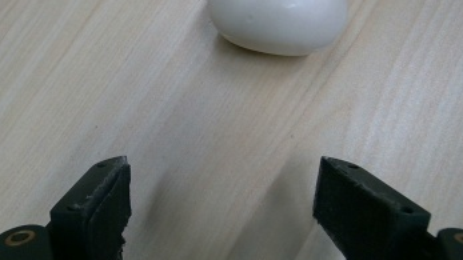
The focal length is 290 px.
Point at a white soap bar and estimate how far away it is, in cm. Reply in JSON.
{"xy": [275, 26], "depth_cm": 10.3}
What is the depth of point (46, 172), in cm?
12.6
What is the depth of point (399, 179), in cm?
11.5
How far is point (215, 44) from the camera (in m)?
0.13
